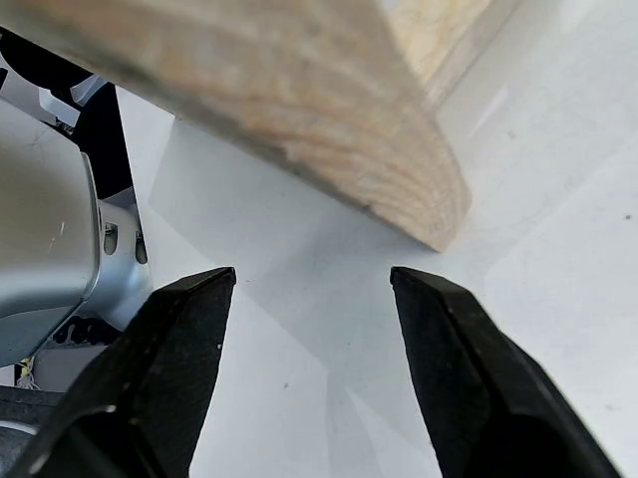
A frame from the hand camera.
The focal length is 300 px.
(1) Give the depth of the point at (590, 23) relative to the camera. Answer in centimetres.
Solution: 11.7 centimetres.
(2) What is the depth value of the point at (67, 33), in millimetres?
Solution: I'd say 49 millimetres.
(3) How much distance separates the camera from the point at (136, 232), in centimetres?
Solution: The point at (136, 232) sits about 24.0 centimetres away.
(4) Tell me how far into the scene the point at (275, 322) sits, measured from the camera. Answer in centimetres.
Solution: Estimated at 16.4 centimetres.
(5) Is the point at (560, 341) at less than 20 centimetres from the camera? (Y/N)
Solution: Y
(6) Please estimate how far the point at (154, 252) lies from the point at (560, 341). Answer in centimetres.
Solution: Somewhere around 25.3 centimetres.
